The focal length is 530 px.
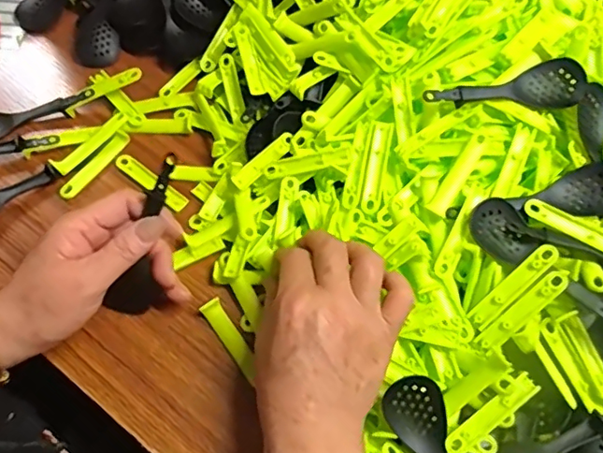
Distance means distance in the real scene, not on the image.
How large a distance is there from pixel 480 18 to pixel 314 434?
346mm

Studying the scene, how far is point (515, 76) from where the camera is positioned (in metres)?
0.421

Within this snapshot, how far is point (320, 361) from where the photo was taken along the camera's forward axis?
1.072 ft

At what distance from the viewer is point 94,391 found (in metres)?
0.385

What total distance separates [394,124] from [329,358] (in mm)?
202

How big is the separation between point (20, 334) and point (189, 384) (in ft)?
0.391

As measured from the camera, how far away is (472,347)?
0.379 m

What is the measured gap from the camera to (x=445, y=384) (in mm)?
370

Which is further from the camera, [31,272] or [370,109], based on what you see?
[370,109]

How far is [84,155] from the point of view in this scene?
0.474 m

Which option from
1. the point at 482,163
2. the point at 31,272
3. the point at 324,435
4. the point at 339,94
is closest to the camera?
the point at 324,435

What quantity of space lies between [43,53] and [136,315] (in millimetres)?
326

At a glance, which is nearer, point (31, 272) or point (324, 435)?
point (324, 435)

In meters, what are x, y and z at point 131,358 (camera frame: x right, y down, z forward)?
(-0.127, 0.098, 0.402)

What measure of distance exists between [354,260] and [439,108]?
0.498 feet

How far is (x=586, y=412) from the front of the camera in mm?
362

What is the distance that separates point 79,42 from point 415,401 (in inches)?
17.87

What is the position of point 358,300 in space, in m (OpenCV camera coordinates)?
(0.037, 0.048, 0.343)

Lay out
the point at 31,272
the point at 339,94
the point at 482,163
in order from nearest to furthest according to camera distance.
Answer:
1. the point at 31,272
2. the point at 482,163
3. the point at 339,94

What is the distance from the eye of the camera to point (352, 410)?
332mm

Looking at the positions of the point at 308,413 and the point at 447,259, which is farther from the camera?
the point at 447,259

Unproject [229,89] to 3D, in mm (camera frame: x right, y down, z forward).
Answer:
(-66, -126, 493)

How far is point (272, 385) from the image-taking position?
33.0 centimetres
